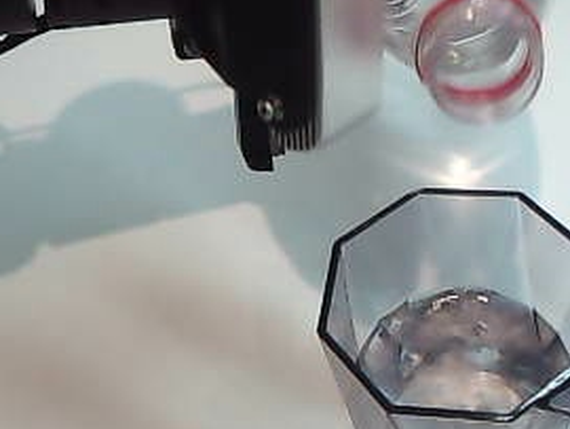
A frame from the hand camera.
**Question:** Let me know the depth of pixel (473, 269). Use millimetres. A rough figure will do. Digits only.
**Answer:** 317

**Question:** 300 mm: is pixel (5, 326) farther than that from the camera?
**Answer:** yes

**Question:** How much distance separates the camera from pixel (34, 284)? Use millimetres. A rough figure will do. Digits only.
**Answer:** 427

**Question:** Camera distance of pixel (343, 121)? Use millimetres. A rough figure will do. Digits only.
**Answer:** 253

